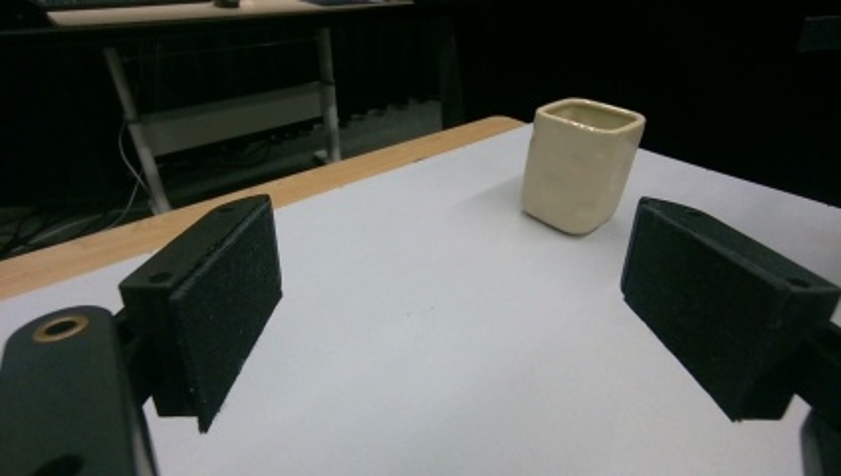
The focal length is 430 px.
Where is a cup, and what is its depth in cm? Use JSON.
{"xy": [588, 131], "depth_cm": 36.0}
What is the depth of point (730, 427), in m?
0.250
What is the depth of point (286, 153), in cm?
214.9
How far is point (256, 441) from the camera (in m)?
0.237
